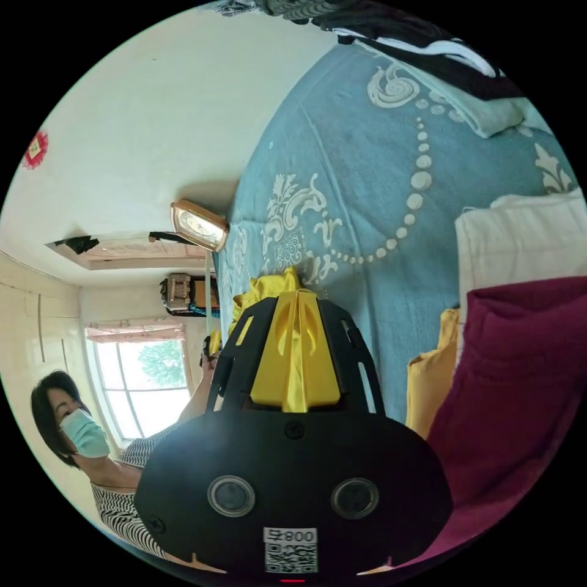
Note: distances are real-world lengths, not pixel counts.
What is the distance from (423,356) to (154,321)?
3.566 metres

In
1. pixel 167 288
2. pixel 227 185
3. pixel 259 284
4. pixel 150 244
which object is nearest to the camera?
pixel 259 284

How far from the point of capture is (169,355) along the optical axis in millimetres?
2726

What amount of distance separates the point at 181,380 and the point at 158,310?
153.3 centimetres

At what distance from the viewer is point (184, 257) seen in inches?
74.12

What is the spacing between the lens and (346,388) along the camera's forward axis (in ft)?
0.202

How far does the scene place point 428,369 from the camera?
0.299 ft

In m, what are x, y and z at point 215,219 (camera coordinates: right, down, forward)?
(-0.428, -0.419, 0.796)

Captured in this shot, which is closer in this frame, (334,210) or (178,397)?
(334,210)

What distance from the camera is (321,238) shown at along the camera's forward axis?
0.239 m

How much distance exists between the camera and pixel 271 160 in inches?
14.56

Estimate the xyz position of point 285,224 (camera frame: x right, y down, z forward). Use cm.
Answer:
(-2.0, -14.9, 32.9)

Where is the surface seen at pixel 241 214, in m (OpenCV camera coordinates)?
(-0.217, -0.333, 0.620)

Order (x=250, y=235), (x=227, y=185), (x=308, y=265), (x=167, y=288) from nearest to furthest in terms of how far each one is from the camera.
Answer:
1. (x=308, y=265)
2. (x=250, y=235)
3. (x=227, y=185)
4. (x=167, y=288)

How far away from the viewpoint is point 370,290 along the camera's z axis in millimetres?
173

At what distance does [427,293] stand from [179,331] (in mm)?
3492

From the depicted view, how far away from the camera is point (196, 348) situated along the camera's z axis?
2920 millimetres

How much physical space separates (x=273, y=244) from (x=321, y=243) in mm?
177

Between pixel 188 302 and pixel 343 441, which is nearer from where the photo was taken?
pixel 343 441

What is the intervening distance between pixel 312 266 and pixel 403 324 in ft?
0.528

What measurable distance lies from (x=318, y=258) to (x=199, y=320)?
3.351m

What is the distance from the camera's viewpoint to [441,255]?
0.106 metres
